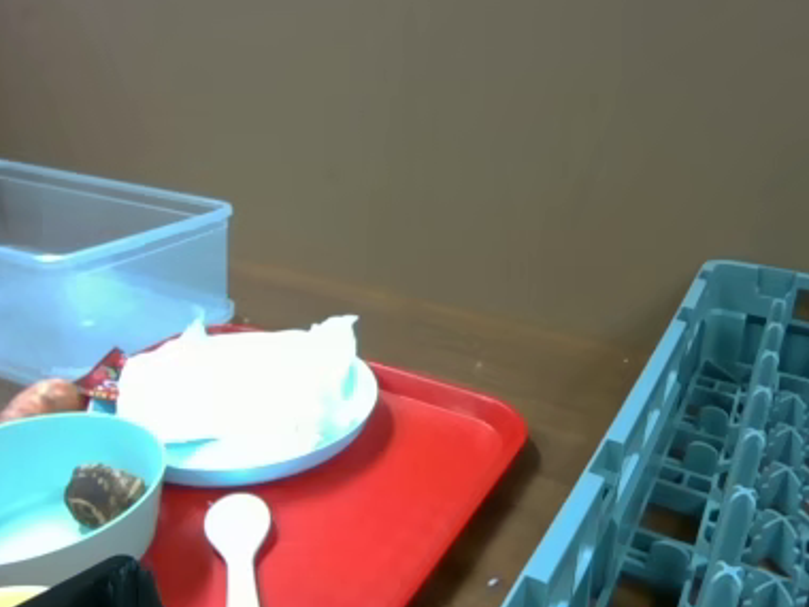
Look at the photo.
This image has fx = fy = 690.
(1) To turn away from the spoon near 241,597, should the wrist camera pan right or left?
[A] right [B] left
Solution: A
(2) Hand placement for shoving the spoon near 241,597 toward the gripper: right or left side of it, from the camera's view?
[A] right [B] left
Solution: B
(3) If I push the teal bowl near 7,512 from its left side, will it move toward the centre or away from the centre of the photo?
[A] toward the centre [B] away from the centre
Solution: A
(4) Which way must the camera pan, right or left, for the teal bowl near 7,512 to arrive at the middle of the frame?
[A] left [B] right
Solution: A
